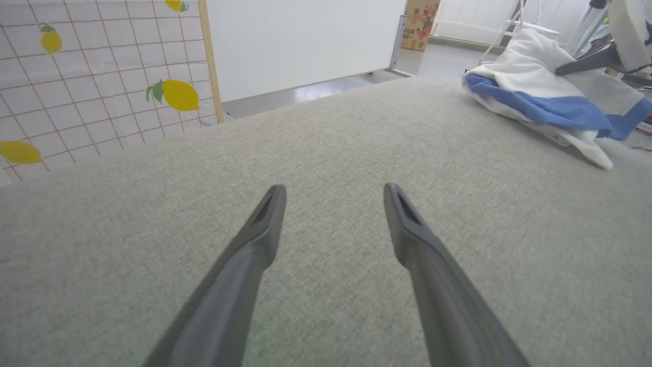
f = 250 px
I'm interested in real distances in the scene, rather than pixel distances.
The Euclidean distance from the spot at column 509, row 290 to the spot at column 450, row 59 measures 2.857 metres.
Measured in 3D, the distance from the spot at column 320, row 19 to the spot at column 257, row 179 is 1.044 metres.
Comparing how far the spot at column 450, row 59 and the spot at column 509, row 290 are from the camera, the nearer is the spot at column 509, row 290.
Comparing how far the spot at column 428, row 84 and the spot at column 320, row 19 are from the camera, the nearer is the spot at column 428, row 84.
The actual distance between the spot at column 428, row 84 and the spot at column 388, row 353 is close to 0.455 metres.
